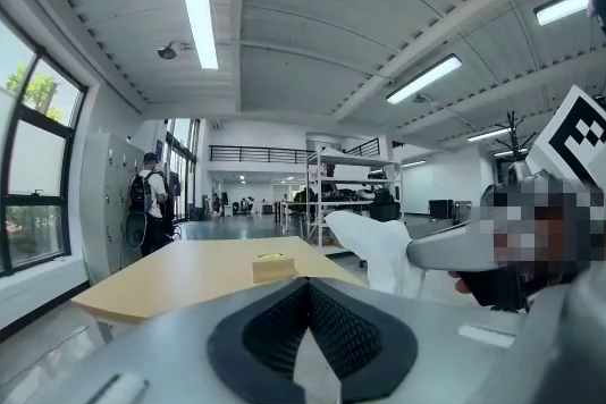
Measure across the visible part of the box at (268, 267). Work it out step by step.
True size ≈ 15.8 cm
Edges: (253, 271), (294, 263)
Size in pixels = sqrt((294 - 253)^2 + (271 - 263)^2) = 42 px
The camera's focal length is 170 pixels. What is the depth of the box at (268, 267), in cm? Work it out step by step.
Distance = focal length * true size / size in pixels = 170 * 15.8 / 42 = 64.0 cm
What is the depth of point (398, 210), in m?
2.50
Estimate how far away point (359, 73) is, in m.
2.04
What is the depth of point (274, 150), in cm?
511.9
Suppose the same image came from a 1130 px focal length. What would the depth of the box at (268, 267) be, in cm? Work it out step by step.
Distance = focal length * true size / size in pixels = 1130 * 15.8 / 42 = 425.1 cm
